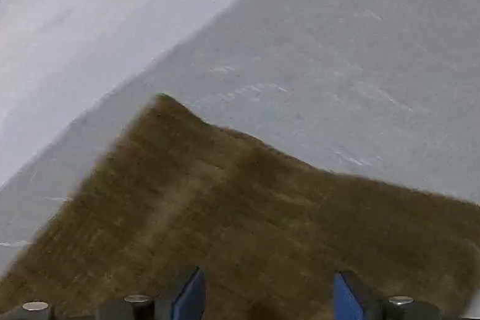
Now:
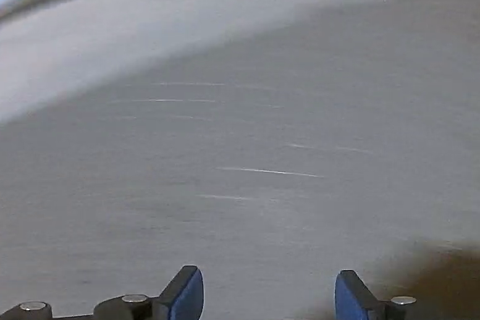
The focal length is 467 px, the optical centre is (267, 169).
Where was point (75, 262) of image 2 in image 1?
out of view
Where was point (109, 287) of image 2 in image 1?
out of view
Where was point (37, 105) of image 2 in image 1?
out of view
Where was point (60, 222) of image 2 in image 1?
out of view
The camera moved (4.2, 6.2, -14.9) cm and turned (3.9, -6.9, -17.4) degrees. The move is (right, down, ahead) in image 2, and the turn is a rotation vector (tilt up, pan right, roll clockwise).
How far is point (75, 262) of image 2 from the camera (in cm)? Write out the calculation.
Same point in image 1: out of view, so can't triangulate
Estimated depth ~ 33.8 cm
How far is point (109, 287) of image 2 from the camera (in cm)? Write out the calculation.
Same point in image 1: out of view, so can't triangulate
Estimated depth ~ 31.8 cm
